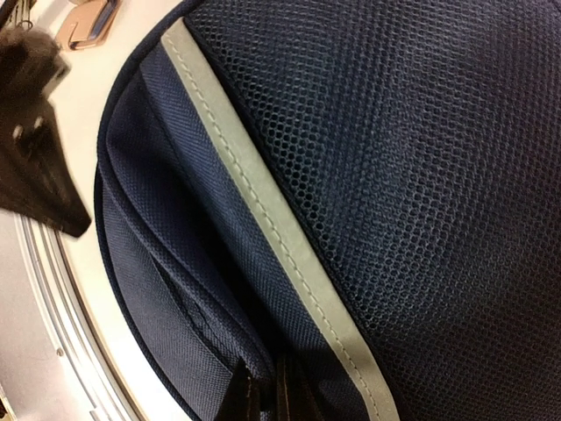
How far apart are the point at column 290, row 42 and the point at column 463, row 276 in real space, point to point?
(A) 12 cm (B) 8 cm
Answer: (B)
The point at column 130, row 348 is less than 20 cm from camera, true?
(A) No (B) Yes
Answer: (A)
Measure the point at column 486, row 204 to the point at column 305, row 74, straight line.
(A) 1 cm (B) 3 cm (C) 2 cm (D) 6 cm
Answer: (D)
